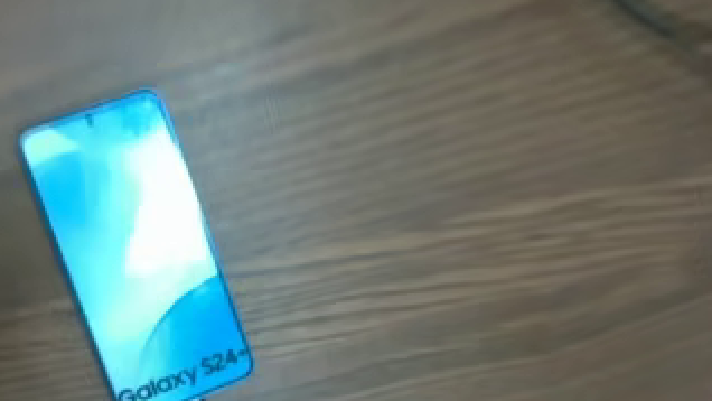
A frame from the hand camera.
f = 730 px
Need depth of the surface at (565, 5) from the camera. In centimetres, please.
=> Approximately 46.1 centimetres.
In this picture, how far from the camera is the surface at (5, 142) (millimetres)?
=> Roughly 350 millimetres from the viewpoint.
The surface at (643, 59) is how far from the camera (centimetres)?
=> I'd estimate 47.9 centimetres.
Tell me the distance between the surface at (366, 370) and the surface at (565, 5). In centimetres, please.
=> I get 24.8 centimetres.
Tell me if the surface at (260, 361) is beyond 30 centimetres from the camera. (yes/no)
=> yes
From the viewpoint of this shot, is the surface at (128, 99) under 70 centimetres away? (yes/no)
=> yes
